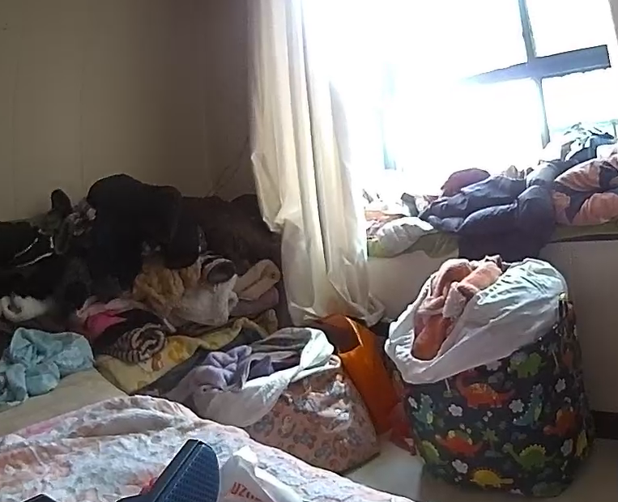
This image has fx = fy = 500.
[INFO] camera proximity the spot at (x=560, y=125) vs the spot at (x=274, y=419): The spot at (x=274, y=419)
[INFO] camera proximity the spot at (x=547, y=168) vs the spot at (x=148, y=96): The spot at (x=547, y=168)
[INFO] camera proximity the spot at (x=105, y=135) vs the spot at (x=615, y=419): The spot at (x=615, y=419)
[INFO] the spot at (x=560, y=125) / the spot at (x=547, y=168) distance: 0.70 m
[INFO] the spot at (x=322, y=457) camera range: 1.43 m
